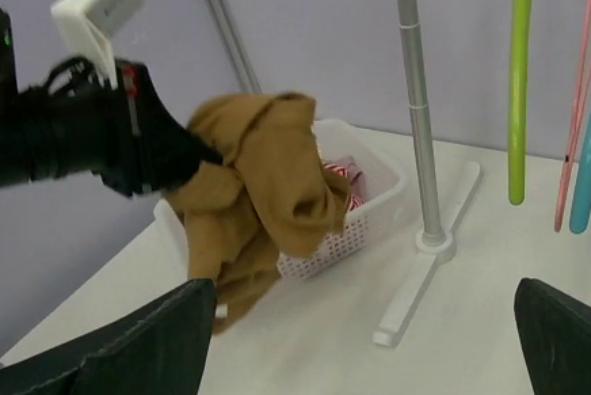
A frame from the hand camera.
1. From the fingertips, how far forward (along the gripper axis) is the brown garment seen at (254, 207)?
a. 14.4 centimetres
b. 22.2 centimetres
b
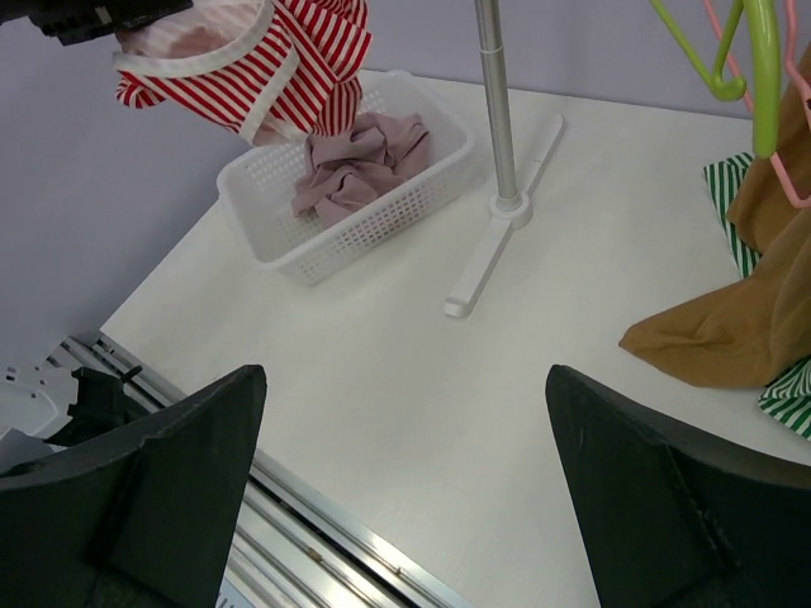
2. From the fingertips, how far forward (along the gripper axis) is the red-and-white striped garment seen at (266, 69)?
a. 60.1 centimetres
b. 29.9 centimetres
b
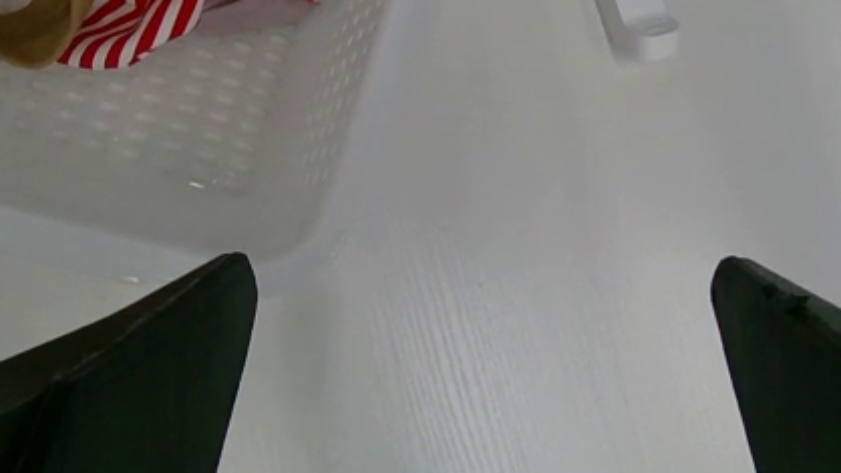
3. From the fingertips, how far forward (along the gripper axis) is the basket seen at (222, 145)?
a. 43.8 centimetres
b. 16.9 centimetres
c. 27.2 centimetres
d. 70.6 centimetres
b
